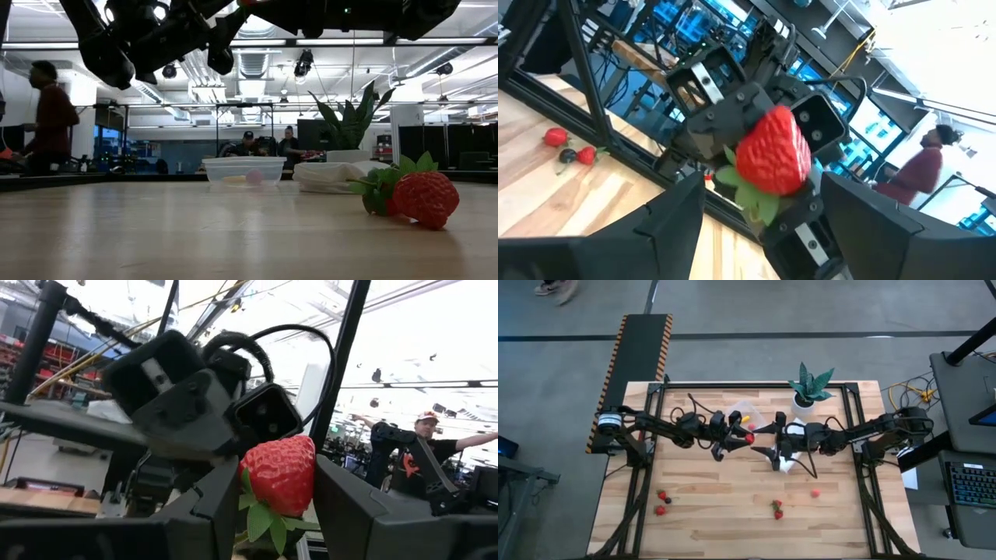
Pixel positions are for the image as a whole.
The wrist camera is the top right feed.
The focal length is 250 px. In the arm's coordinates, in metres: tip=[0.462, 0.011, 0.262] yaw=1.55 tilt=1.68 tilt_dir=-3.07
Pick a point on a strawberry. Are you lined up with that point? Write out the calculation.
Strawberry: pixel (772, 152)
Where the gripper would land, going straight down: (762, 190)
Error right in the picture ≈ -0.009 m (measured in the arm's xy plane; from this camera angle, the point appears right of the landing spot)
Error up in the picture ≈ -0.007 m (measured in the arm's xy plane; from this camera angle, the point appears above the landing spot)
Picture right, in the arm's axes = (cos(yaw), sin(yaw)) = (cos(1.55), sin(1.55)) = (0.021, 1.000)
Picture up, in the arm's axes = (-sin(yaw), cos(yaw)) = (-1.000, 0.021)
Move = error right × picture right + error up × picture up = -0.009 × (0.021, 1.000) + (-0.007) × (-1.000, 0.021) = (0.007, -0.009) m
Goal = tip + move = (0.462, 0.011) + (0.007, -0.009) = (0.469, 0.002) m
Distance to move = √(0.007² + (-0.009)²) = 0.011 m
Lined up (within 0.02 m)? 0.011 < 0.02, so yes
